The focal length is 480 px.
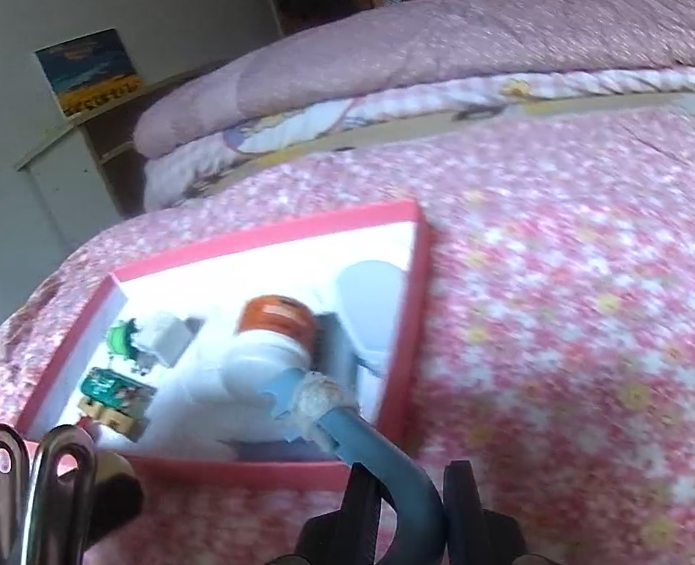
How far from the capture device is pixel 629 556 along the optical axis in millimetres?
123

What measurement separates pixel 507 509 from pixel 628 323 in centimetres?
10.9

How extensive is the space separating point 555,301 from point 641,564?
14.0 cm

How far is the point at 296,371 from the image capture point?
136mm

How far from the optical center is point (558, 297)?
232 millimetres

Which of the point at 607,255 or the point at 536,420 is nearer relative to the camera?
the point at 536,420

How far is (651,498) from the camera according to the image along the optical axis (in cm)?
13.4

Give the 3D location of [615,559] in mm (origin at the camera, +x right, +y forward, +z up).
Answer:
(90, 124, -93)

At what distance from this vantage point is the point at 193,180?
2.979 feet

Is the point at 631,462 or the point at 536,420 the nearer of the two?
the point at 631,462

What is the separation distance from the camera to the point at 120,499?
0.15m

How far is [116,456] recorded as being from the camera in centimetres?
17.7

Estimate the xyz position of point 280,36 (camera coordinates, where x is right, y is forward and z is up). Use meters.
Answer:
(-0.550, 3.239, 1.855)

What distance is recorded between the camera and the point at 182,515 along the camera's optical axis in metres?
0.21

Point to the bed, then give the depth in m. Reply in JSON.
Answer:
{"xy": [609, 375], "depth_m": 0.181}

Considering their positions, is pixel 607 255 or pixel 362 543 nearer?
pixel 362 543

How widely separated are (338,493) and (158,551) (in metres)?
0.10

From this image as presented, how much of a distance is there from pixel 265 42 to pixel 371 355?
3.38m
